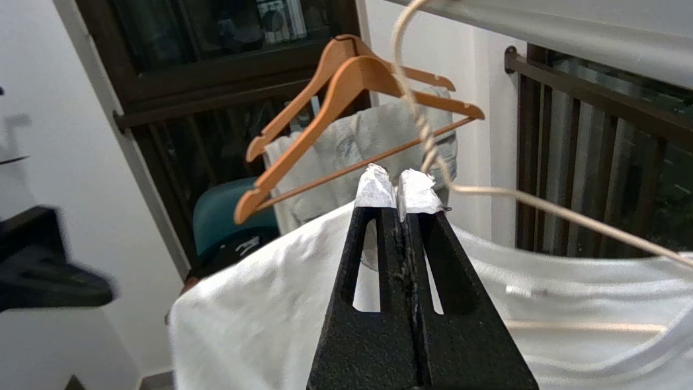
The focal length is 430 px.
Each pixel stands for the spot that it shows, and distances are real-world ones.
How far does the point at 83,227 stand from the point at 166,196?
0.287 m

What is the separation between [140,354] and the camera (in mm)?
1697

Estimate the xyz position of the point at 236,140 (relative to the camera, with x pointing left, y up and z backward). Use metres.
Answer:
(0.389, 0.195, -1.524)

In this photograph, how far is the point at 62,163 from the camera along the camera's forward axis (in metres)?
1.405

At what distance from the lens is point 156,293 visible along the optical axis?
5.290ft

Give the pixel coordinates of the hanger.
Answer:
[426,136]

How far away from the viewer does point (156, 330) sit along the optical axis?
5.481 feet

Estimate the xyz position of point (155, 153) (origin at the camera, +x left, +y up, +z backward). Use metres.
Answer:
(0.665, 0.144, -1.504)

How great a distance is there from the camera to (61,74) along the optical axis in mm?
1314

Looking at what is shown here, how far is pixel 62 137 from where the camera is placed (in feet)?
4.516

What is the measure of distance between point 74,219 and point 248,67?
2.602 ft

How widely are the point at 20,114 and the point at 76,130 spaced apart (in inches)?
6.26

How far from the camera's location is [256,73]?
1432mm

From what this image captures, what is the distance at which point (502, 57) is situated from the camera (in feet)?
4.316

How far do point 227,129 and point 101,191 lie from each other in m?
0.465
